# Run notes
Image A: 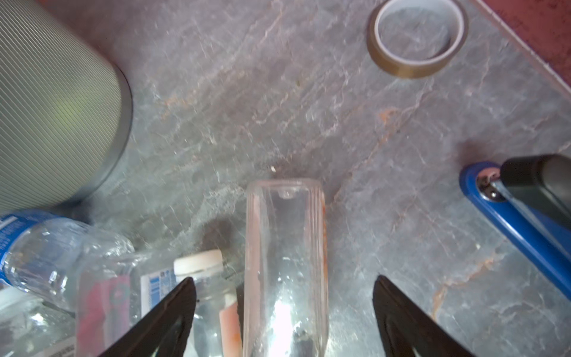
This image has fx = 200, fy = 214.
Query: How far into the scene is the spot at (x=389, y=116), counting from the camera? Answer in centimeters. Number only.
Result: 21
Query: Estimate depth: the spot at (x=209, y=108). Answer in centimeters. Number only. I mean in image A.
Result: 24
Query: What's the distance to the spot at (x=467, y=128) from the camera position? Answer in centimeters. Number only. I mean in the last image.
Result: 19
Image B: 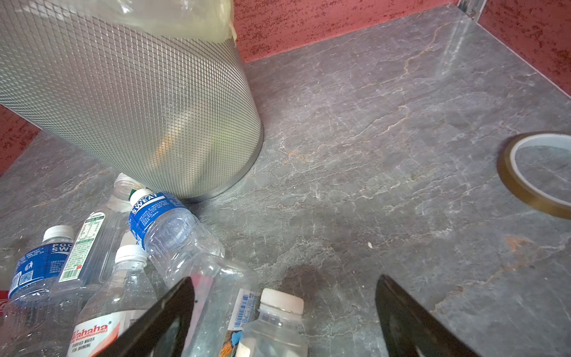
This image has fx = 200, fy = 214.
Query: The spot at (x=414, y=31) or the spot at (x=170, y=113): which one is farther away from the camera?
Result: spot at (x=414, y=31)
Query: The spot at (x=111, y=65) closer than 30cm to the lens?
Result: Yes.
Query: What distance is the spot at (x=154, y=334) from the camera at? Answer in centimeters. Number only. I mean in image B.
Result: 7
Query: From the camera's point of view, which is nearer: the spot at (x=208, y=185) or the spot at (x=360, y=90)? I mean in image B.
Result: spot at (x=208, y=185)
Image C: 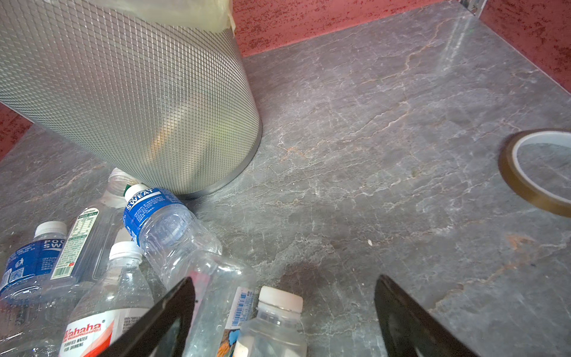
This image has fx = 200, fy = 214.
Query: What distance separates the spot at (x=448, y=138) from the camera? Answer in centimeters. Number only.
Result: 26
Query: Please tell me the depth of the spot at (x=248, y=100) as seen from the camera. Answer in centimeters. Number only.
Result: 28
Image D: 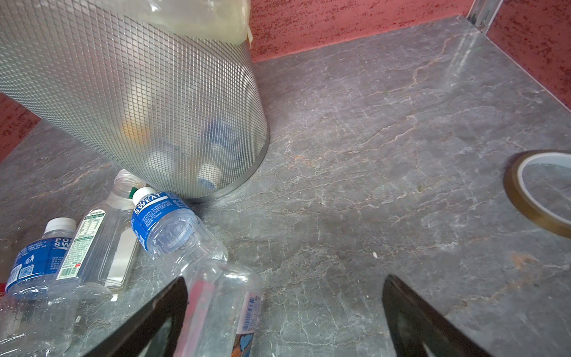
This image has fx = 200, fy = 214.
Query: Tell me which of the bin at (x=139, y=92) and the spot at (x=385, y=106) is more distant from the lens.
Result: spot at (x=385, y=106)
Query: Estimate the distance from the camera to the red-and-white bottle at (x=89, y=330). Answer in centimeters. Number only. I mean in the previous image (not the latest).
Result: 18
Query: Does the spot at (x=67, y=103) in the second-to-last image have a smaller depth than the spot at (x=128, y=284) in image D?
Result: Yes.
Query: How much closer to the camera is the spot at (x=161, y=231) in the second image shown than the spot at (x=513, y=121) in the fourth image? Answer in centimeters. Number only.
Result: 4
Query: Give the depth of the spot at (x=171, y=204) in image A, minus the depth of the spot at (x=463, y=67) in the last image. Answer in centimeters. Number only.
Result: -11
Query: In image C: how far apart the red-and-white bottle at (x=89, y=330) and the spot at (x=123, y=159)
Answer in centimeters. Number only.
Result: 15
